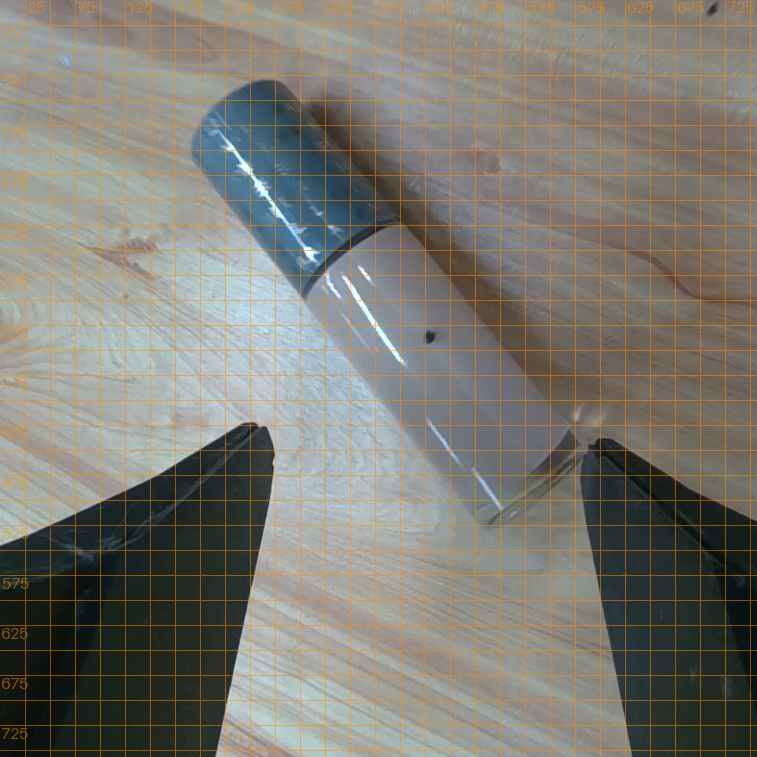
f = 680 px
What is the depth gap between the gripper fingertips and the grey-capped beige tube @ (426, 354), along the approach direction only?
19 mm
